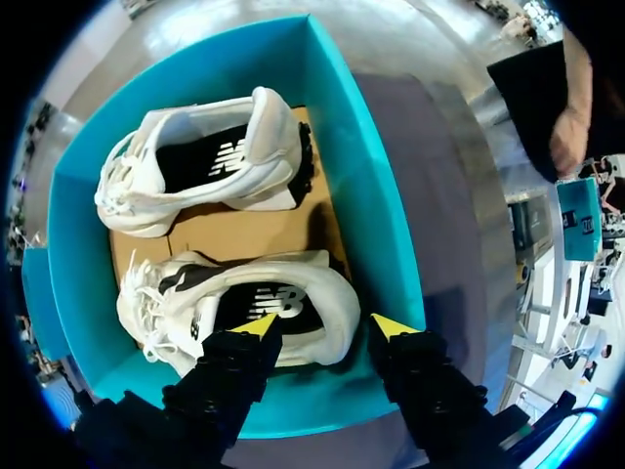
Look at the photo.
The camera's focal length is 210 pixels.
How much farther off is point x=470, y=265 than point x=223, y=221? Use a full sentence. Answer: The depth of point x=470, y=265 exceeds that of point x=223, y=221 by 3.5 cm.
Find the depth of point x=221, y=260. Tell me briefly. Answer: In camera coordinates, point x=221, y=260 has a depth of 21.0 cm.
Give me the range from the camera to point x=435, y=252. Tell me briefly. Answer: The photo places point x=435, y=252 at a depth of 24.1 cm.
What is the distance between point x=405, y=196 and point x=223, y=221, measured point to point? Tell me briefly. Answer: Point x=405, y=196 and point x=223, y=221 sit about 22.0 cm from each other.
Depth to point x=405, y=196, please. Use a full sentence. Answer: Seen from the camera, point x=405, y=196 lies at a depth of 23.9 cm.
